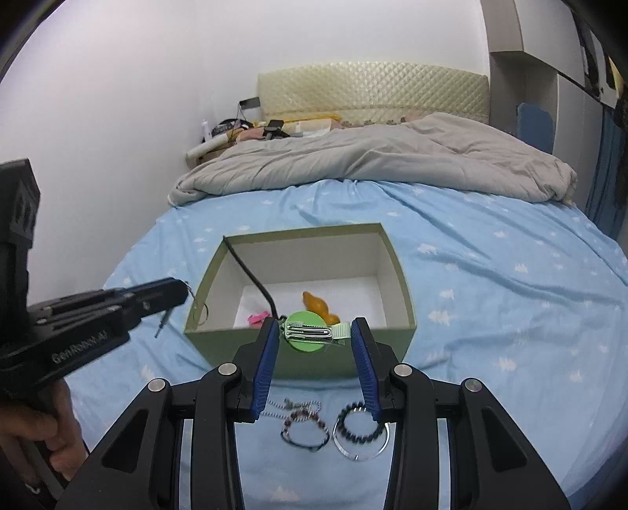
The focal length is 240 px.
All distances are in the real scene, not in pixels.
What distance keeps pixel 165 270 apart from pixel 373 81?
1.691 m

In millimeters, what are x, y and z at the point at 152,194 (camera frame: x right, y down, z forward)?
(-933, -394, 1152)

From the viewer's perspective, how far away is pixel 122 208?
3.065 ft

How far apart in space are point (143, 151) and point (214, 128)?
2.675 feet

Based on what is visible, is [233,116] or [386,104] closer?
[386,104]

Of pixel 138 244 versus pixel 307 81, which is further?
pixel 307 81

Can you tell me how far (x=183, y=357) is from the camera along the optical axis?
310 millimetres

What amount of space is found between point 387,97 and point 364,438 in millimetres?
1822

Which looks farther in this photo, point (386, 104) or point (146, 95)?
point (386, 104)

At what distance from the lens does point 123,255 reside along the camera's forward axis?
0.968 meters

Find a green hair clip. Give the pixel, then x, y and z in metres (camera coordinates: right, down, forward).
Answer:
(310, 333), at (-0.001, 0.038, 0.124)

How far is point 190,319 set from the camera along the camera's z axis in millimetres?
243

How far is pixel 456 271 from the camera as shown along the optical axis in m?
0.378

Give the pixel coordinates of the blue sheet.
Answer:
(491, 282)

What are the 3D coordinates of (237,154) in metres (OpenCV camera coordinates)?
(-0.312, -0.449, 0.908)

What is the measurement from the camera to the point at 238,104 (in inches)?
62.69

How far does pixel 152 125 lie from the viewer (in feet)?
3.377

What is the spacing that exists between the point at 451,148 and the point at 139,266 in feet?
3.958

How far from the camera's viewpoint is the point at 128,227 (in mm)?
994
